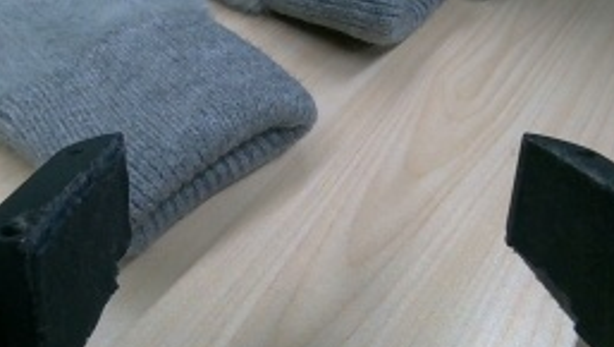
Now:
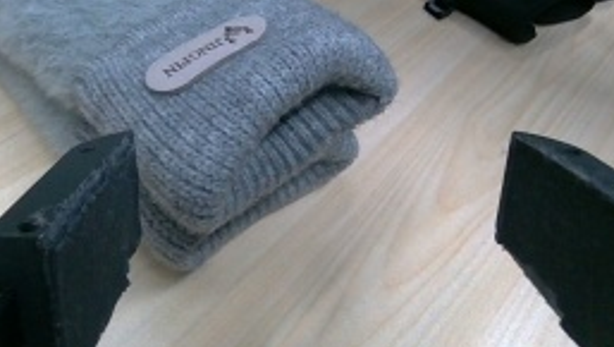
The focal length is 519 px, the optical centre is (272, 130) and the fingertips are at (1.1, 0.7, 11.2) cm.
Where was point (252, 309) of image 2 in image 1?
[205, 295]
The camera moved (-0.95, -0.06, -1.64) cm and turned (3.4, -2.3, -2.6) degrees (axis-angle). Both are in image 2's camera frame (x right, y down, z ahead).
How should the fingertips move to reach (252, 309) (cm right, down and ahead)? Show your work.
In image 1: (205, 295)
Lens distortion: small
Corrected for the turn = (205, 295) rotated by (-3.4, 2.3, 2.6) degrees = (217, 326)
Disparity in x = 217 - 252 = -35 px
Pixels from centre = 217 - 272 = -55 px
Depth = (focal length × move right - pixels from centre × move ahead) / disparity = (519 × (-0.95) - (-55) × (-1.64)) / (-35) = (-493.05 - 90.2) / (-35) = -583.25 / (-35) = 16.7 cm
Right of the camera = (x - centre x) × depth / focal length = (252 - 272) × 16.7 / 519 = -0.6 cm
Down from the camera = (y - centre y) × depth / focal length = (309 - 130) × 16.7 / 519 = 5.8 cm
Offset = (right, down, depth) - fingertips = (-0.6, 5.8, 16.7) - (1.1, 0.7, 11.2) = (-1.7, 5.1, 5.5) cm
Would the fingertips close on that exact spot? no
